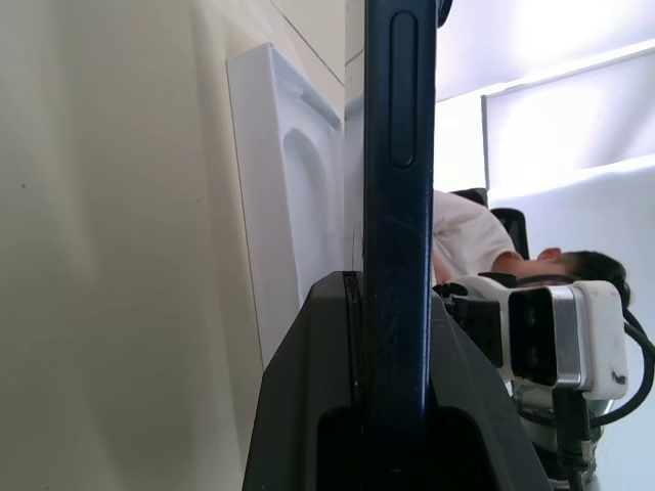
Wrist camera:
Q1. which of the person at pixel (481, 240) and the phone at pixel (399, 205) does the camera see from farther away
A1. The person is further away.

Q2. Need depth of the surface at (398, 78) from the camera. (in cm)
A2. Depth: 6.0 centimeters.

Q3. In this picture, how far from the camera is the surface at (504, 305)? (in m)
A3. I'd estimate 0.210 meters.

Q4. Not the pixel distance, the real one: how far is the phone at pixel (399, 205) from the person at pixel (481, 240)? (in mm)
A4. 984 millimeters or so.

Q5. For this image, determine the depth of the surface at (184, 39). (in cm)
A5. Looks like 17.1 centimeters.

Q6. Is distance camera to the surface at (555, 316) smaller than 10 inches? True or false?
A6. True.

